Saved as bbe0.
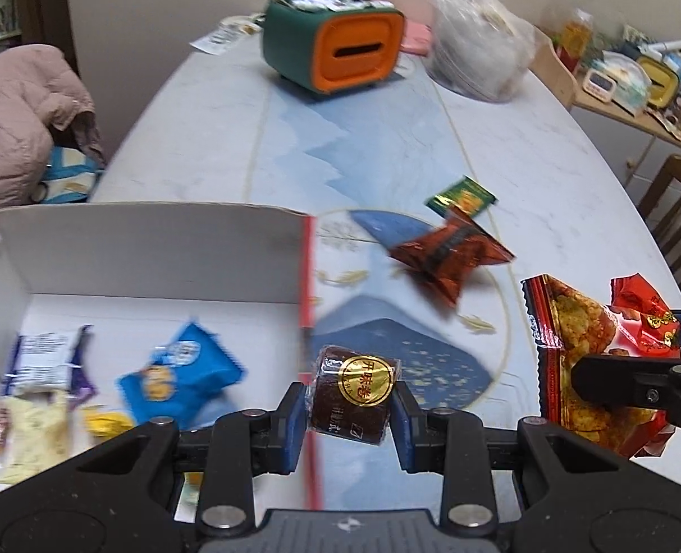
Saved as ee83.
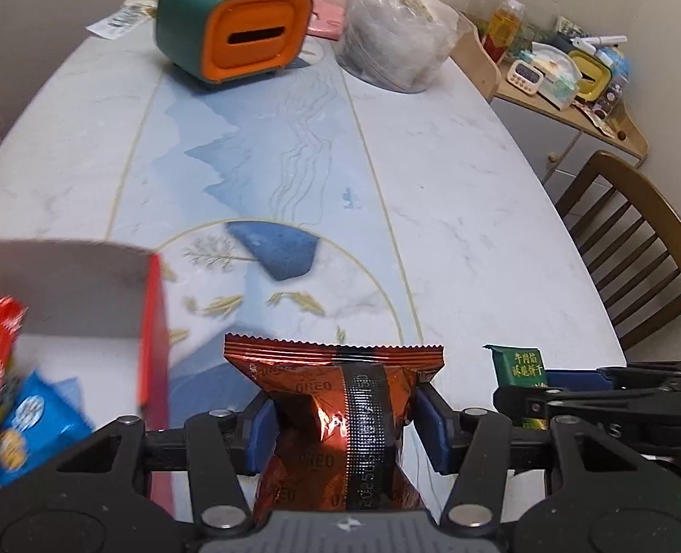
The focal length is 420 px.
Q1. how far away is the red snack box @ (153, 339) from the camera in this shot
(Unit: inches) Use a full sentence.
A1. Seen from the camera, the red snack box @ (153, 339) lies at a depth of 8.3 inches.

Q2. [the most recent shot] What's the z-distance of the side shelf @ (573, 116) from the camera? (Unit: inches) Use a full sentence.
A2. The camera is separated from the side shelf @ (573, 116) by 34.0 inches.

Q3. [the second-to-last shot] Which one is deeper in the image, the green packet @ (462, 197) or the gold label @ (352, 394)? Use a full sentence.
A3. As for the gold label @ (352, 394) and the green packet @ (462, 197), the farther away is the green packet.

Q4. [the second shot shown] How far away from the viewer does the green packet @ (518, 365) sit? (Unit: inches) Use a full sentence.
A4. The z-distance from the camera to the green packet @ (518, 365) is 9.9 inches.

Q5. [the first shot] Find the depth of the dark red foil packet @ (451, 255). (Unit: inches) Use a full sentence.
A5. The dark red foil packet @ (451, 255) has a depth from the camera of 14.3 inches.

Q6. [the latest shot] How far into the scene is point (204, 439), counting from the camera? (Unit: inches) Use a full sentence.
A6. The range from the camera to point (204, 439) is 3.4 inches.

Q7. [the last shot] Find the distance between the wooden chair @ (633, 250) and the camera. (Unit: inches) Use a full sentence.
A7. The camera sees the wooden chair @ (633, 250) at a depth of 34.6 inches.

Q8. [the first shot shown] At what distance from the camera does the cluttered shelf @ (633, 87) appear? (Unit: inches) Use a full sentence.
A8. From the lens, the cluttered shelf @ (633, 87) is about 29.5 inches away.

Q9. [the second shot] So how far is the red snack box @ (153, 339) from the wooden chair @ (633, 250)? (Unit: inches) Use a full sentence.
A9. The Euclidean distance from the red snack box @ (153, 339) to the wooden chair @ (633, 250) measures 42.6 inches.

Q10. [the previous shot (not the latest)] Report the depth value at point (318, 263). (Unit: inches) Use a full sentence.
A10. Point (318, 263) has a depth from the camera of 15.7 inches.

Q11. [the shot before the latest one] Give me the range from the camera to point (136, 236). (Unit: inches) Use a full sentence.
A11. Along the camera's viewing axis, point (136, 236) is 11.5 inches out.

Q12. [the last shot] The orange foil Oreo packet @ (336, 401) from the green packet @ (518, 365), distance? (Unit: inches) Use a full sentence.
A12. In the real scene, the orange foil Oreo packet @ (336, 401) and the green packet @ (518, 365) are separated by 6.9 inches, point to point.

